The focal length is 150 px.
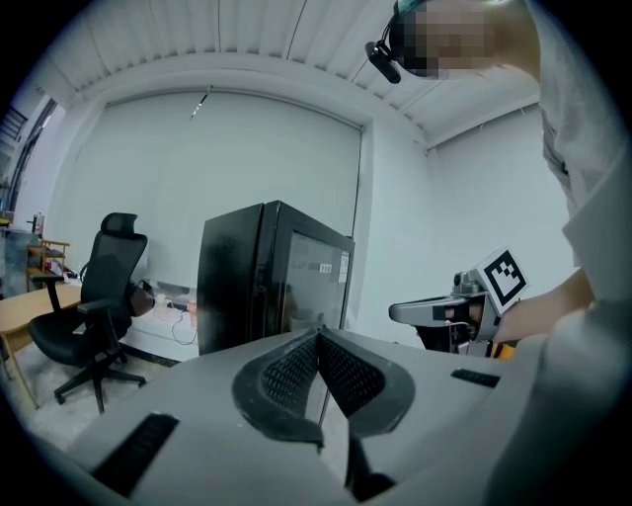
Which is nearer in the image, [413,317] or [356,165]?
[413,317]

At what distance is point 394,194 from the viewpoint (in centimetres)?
130.4

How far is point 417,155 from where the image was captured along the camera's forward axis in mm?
1481

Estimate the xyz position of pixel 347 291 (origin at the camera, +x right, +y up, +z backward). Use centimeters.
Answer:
(11.3, -13.4, -51.7)

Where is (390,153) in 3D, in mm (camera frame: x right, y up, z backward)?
(798, 1065, -1311)

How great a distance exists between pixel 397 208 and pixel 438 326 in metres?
1.433

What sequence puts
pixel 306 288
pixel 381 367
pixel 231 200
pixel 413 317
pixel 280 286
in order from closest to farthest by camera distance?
pixel 381 367
pixel 413 317
pixel 280 286
pixel 306 288
pixel 231 200

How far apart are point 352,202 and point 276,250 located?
1.333 metres

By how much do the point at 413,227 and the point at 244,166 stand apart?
170.4 centimetres

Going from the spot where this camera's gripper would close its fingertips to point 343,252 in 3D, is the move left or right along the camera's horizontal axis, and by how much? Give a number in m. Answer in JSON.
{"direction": "right", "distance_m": 0.078}

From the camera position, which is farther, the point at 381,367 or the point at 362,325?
the point at 362,325

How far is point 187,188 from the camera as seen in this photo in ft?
3.009

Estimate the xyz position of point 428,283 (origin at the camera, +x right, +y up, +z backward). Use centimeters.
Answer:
(128.8, -33.8, -145.2)

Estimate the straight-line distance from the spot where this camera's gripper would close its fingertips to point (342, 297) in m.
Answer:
0.393

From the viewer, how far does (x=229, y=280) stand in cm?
28.9

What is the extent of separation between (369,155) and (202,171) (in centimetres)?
153.1

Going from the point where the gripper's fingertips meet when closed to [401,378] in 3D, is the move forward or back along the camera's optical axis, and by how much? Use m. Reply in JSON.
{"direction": "back", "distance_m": 0.062}

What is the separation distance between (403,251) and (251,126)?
1865 millimetres

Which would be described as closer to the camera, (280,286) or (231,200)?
(280,286)

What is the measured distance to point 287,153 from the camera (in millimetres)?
1184

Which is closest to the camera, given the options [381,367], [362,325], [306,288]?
[381,367]

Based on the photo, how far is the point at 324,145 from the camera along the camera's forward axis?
129.5 cm

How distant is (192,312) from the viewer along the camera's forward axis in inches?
33.23

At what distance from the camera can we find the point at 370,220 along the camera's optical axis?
1209 millimetres

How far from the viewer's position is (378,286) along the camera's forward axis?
1233mm

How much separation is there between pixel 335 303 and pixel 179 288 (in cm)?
124.7

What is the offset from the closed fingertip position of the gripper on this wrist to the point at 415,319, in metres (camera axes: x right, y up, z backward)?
(0.128, -0.037, -0.062)
